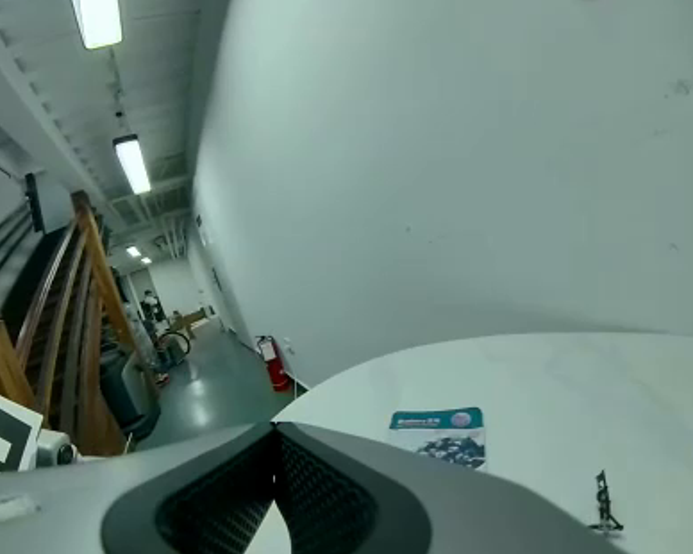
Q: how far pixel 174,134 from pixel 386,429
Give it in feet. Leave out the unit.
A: 9.8
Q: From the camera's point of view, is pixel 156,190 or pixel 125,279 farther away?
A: pixel 125,279
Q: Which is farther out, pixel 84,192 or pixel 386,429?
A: pixel 84,192
